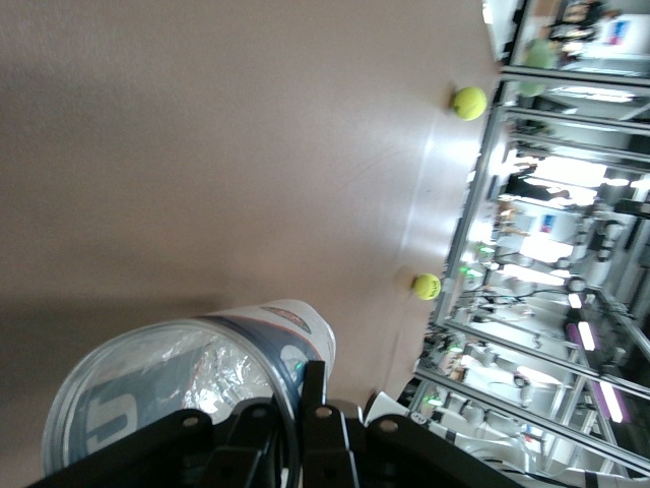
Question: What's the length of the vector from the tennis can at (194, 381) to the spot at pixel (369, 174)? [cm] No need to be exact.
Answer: ~39 centimetres

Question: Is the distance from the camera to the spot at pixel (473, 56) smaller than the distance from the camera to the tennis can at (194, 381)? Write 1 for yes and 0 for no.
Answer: 0

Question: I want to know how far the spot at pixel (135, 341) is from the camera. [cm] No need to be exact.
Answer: ~16 centimetres

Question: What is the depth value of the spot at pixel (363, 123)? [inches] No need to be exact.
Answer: ~18 inches

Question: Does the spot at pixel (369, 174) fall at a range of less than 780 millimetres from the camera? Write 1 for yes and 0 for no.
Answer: 1

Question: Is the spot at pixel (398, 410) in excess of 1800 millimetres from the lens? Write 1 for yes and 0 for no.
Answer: 0

